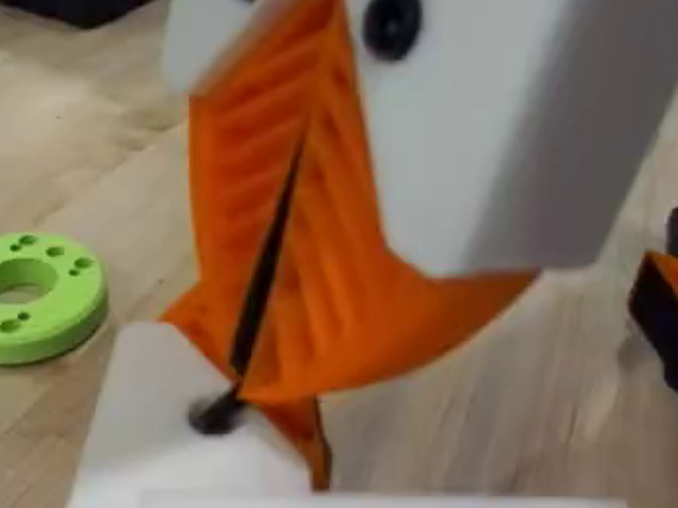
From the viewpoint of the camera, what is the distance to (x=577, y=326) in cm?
44.3

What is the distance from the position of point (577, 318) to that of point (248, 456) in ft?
1.213

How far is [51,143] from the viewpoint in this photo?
1.695ft

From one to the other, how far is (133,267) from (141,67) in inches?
11.15

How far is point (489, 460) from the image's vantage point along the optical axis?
1.159ft

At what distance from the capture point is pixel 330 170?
13.0 centimetres

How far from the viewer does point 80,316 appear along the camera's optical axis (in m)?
0.360

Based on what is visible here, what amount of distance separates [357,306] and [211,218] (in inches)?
2.02

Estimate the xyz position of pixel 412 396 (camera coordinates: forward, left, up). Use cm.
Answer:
(37.8, -3.8, -7.5)

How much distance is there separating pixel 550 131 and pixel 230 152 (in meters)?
0.082

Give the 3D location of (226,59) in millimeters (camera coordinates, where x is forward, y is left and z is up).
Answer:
(148, 24, 41)

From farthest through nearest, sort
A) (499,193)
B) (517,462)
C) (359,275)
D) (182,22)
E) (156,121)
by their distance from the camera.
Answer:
(156,121) > (517,462) > (182,22) > (359,275) > (499,193)

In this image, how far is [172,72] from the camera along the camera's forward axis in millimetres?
161

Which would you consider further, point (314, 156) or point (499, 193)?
point (314, 156)

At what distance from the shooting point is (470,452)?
0.355 m

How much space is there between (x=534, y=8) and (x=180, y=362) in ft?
0.283

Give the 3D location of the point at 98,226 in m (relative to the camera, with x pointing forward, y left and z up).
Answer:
(0.447, 0.154, 0.017)

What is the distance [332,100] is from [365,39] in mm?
20

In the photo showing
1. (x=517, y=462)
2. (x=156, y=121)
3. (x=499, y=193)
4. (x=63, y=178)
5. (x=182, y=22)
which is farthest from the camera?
(x=156, y=121)

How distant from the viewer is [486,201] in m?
0.096

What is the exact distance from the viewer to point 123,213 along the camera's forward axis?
1.522 feet

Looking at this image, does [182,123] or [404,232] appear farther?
[182,123]

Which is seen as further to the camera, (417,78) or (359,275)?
(359,275)
